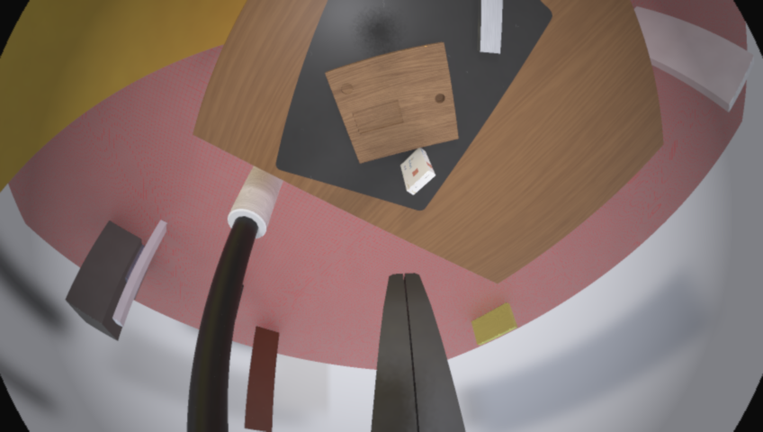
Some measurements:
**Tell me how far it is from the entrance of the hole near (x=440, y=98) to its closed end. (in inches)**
0.4

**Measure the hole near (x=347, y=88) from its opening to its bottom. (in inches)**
0.2

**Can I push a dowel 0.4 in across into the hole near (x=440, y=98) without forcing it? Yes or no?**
yes

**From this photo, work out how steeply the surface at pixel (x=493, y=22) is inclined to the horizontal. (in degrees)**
0

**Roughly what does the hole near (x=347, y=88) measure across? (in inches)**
0.7

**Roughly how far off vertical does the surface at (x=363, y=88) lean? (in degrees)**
90

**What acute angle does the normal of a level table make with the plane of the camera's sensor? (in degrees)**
46

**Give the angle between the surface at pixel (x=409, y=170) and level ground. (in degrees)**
90

